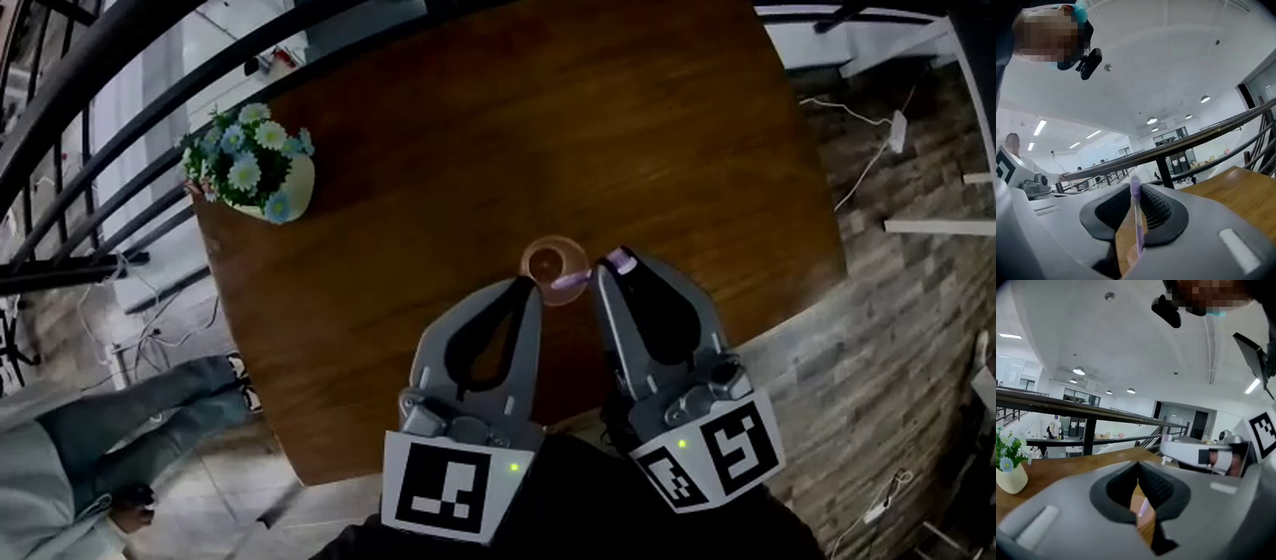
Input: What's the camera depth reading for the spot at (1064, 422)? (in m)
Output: 5.72
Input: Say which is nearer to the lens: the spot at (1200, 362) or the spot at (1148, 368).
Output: spot at (1200, 362)
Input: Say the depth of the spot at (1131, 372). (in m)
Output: 4.44
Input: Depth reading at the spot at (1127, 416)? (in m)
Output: 0.64
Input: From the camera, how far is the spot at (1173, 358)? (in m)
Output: 2.65
